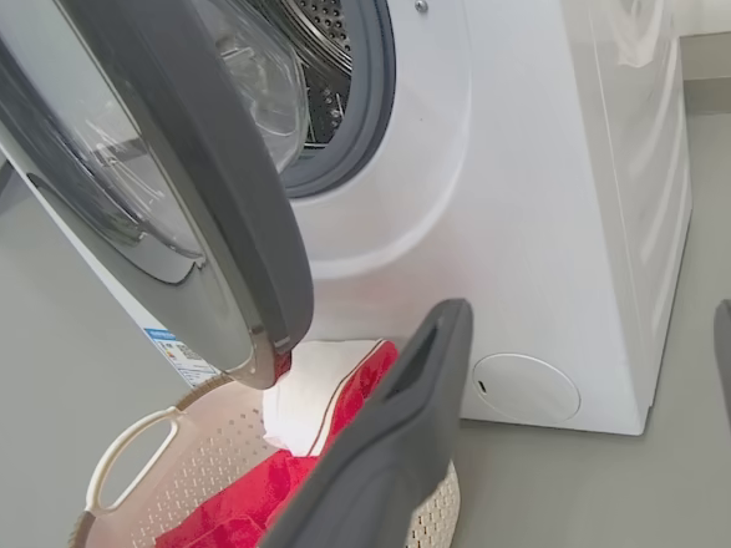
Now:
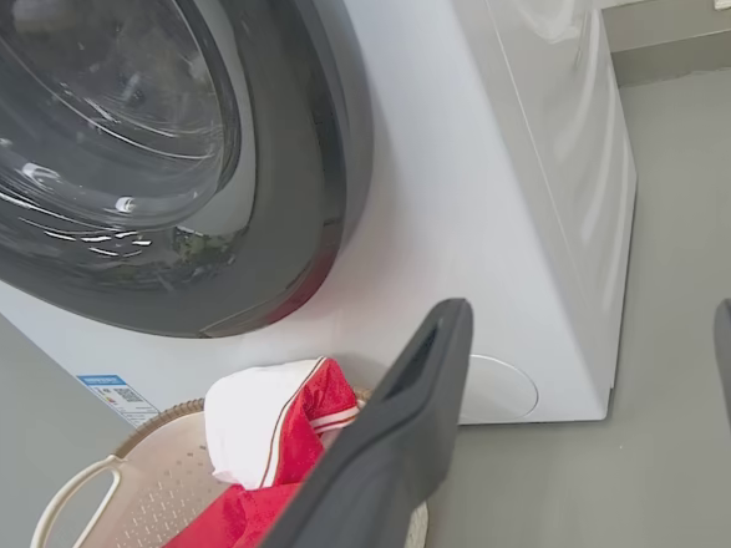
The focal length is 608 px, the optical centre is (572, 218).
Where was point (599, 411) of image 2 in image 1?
[637, 427]
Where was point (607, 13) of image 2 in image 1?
[683, 41]
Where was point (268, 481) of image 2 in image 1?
[316, 450]
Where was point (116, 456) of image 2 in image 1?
[176, 408]
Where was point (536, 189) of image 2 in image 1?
[610, 205]
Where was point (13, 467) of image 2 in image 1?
[66, 406]
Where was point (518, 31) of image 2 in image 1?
[612, 55]
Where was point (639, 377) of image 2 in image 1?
[677, 400]
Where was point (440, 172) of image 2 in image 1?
[525, 178]
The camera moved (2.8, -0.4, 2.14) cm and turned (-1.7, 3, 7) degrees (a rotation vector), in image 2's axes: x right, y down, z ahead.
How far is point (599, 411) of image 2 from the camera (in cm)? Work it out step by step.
In image 1: (637, 427)
Lens distortion: small
With the camera's turn undone = (637, 427) rotated by (1.7, -3, -7) degrees = (628, 399)
Disparity in x = 628 - 599 = 29 px
Pixels from centre = 628 - 572 = 56 px
Depth = (focal length × move right - pixels from centre × move ahead) / disparity = (608 × 2.8 - 56 × 2.14) / 29 = (1702.4 - 119.84) / 29 = 1582.56 / 29 = 54.6 cm
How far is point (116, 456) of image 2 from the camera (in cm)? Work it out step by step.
In image 1: (176, 408)
Lens distortion: too large to triangulate
Estimated depth ≈ 52.4 cm
